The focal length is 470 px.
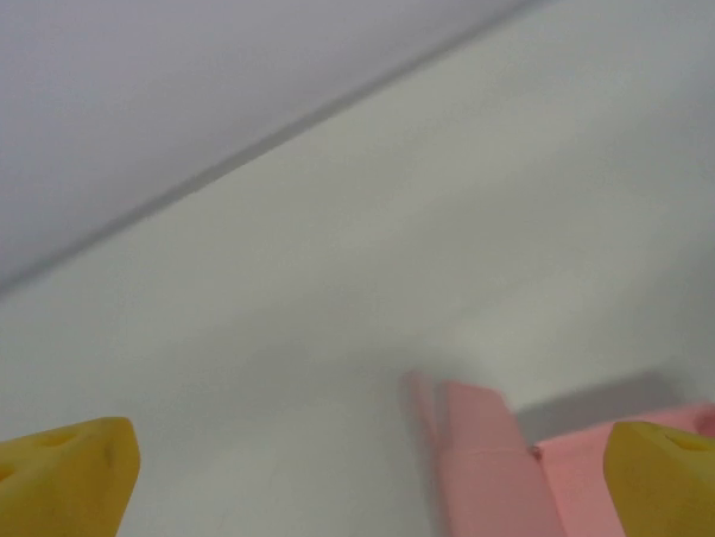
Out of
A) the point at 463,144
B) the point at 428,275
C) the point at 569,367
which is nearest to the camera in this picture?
the point at 569,367

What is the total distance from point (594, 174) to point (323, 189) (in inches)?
9.77

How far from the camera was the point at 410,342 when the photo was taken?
1.214 feet

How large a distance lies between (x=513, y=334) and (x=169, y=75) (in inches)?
15.43

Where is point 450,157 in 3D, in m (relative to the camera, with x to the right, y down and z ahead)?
(0.089, -0.106, 0.444)

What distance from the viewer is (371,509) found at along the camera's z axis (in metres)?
0.322

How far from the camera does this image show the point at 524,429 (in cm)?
31.8

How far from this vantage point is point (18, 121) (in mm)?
421

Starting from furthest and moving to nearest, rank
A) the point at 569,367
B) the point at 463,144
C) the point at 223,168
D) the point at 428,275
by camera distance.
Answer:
the point at 223,168 > the point at 463,144 > the point at 428,275 > the point at 569,367

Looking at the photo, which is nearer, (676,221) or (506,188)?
(676,221)

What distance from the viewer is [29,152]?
444 millimetres

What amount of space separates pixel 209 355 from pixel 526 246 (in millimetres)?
290

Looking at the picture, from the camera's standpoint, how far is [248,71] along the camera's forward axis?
18.76 inches

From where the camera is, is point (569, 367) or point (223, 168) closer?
point (569, 367)

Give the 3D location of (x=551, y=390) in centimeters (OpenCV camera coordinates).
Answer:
(13.7, 8.5, 32.4)

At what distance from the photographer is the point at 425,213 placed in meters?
0.422

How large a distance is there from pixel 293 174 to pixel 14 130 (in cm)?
25.7

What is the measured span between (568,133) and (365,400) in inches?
11.69

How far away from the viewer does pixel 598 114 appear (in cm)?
41.9

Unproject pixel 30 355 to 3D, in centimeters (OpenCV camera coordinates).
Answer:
(-33.9, 9.0, 48.1)

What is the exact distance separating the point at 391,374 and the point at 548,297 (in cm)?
13.5

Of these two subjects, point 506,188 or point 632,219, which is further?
point 506,188

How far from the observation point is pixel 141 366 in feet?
1.420
